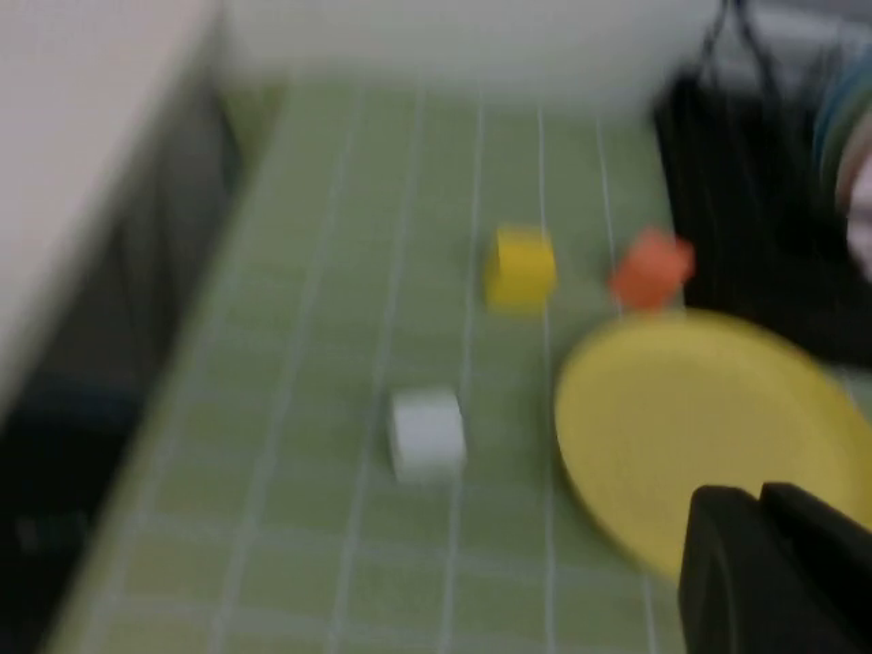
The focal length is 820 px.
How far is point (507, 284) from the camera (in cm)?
52.0
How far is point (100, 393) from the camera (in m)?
1.190
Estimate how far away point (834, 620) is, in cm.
7.8
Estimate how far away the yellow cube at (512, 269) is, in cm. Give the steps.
Real size ≈ 4.6 cm
Edges: (485, 269), (555, 269)
Size in pixels = 555 - 485 = 70 px
Depth = focal length × real size / size in pixels = 820 × 4.6 / 70 = 53.9 cm
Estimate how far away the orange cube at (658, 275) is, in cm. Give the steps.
Real size ≈ 4.1 cm
Edges: (627, 254), (679, 289)
Size in pixels = √((679 - 627)² + (289 - 254)²) = 63 px
Depth = focal length × real size / size in pixels = 820 × 4.1 / 63 = 53.4 cm
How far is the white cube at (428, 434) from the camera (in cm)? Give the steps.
Real size ≈ 3.8 cm
Edges: (389, 439), (462, 431)
Size in pixels = √((462 - 389)² + (439 - 431)²) = 73 px
Depth = focal length × real size / size in pixels = 820 × 3.8 / 73 = 42.7 cm
